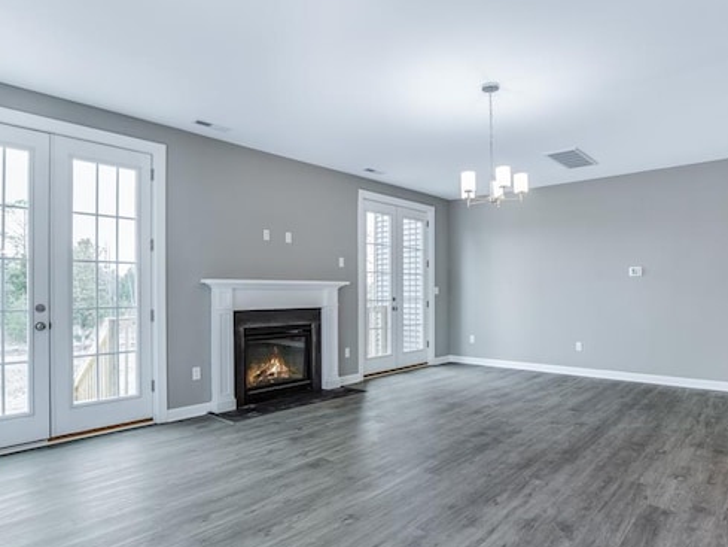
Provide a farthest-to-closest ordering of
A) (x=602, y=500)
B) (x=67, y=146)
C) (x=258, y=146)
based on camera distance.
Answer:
1. (x=258, y=146)
2. (x=67, y=146)
3. (x=602, y=500)

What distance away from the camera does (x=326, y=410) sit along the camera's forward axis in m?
4.79

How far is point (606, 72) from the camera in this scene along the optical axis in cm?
330

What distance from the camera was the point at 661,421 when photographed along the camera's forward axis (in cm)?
419

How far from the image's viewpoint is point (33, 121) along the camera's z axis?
12.7ft

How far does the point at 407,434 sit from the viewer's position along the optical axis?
396 cm

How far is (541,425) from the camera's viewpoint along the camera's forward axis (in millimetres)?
4139

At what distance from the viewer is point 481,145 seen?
505 centimetres

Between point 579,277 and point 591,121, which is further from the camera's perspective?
point 579,277

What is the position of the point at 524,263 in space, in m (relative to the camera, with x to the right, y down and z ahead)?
(2.46, -0.15, 7.07)

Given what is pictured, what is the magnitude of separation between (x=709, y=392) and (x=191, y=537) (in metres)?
5.67

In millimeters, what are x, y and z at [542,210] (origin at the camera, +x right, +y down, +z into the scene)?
(2660, -922, 6892)

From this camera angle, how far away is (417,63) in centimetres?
326

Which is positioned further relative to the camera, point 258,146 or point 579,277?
point 579,277

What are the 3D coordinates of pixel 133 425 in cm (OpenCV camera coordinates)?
(-204, 135, 429)

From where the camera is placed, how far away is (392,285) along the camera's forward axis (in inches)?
273

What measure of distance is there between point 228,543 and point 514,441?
2.34 m

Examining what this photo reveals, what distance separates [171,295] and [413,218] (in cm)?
393

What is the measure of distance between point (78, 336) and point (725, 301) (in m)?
6.77

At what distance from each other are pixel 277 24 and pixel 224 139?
7.66 ft

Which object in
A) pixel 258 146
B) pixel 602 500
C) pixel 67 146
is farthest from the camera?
pixel 258 146

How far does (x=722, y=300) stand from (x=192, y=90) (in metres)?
6.06

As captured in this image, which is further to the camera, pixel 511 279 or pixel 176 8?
pixel 511 279
